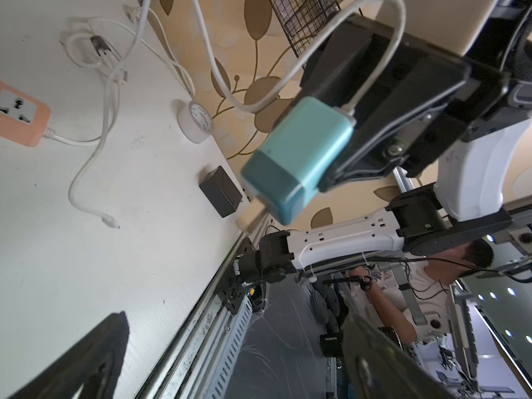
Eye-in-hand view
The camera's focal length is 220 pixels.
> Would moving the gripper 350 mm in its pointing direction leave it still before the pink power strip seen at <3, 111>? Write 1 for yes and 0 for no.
0
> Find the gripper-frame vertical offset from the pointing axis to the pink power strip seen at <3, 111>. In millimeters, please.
57 mm up
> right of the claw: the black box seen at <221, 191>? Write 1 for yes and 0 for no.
0
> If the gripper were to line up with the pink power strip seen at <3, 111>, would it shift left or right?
left
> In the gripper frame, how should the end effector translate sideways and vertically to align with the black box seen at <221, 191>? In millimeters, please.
32 mm left; 136 mm down
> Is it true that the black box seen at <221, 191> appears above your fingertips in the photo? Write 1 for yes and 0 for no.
1
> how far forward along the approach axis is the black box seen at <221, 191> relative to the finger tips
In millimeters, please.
about 417 mm
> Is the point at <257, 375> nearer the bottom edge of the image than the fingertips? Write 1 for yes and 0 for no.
1
